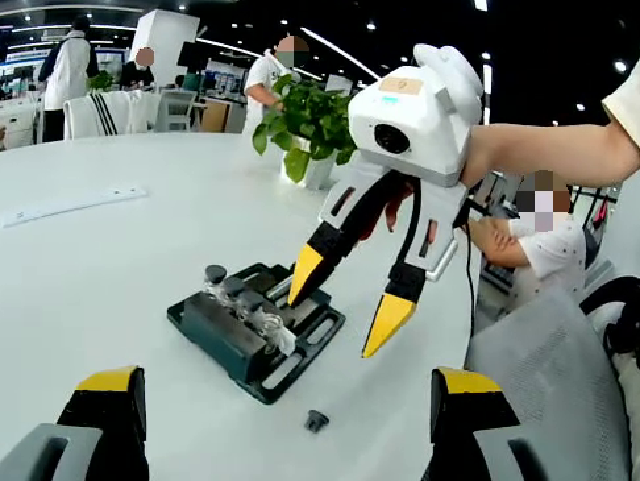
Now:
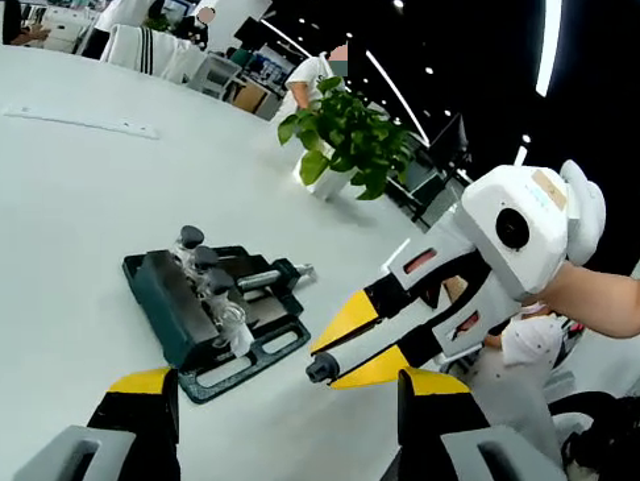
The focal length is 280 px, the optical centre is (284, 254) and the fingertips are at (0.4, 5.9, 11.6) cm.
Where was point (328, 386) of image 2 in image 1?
[363, 356]
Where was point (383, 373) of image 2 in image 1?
[394, 318]
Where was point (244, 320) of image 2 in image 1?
[282, 324]
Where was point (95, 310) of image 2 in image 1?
[158, 363]
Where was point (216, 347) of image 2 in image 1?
[268, 353]
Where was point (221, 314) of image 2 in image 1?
[263, 325]
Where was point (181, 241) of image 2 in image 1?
[208, 280]
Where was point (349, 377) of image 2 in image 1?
[373, 337]
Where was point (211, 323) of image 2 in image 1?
[257, 336]
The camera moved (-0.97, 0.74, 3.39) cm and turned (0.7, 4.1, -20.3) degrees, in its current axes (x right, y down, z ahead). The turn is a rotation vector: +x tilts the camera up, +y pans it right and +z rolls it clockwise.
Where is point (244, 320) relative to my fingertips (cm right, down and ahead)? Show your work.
In image 1: (282, 324)
Lens distortion: small
Corrected for the turn = (282, 324) rotated by (-0.7, -4.1, 20.3) degrees = (237, 319)
Parallax in x = 237 - 244 = -7 px, too small to triangulate
Depth ≈ 18.1 cm
Right of the camera ≈ -2.7 cm
Down from the camera ≈ 4.4 cm
Offset = (right, down, depth) - fingertips = (-2.7, 4.4, 18.1) - (0.4, 5.9, 11.6) = (-3.1, -1.5, 6.5) cm
Is that point where the fingertips would close? no
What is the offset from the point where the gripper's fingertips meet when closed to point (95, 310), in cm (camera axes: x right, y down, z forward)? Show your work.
In image 1: (158, 363)
Lens distortion: too large to triangulate
Depth ≈ 16.5 cm
Right of the camera ≈ -13.7 cm
Down from the camera ≈ 4.0 cm
Offset = (right, down, depth) - fingertips = (-13.7, 4.0, 16.5) - (0.4, 5.9, 11.6) = (-14.1, -1.9, 4.9) cm
Is that point where the fingertips would close? no
